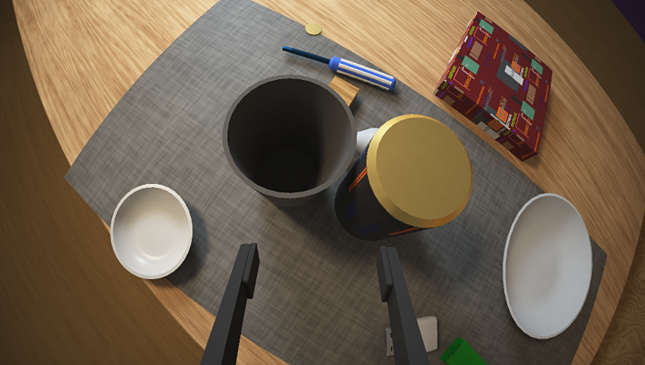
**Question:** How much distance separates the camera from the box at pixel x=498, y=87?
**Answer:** approx. 29.5 centimeters

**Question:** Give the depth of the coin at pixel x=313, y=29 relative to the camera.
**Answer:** approx. 31.6 centimeters

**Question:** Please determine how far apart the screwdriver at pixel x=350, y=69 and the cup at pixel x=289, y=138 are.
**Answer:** approx. 10.2 centimeters

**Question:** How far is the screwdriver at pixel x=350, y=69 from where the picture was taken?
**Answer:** approx. 29.3 centimeters

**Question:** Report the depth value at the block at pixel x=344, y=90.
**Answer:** approx. 28.7 centimeters

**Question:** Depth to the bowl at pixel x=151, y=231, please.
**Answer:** approx. 24.2 centimeters

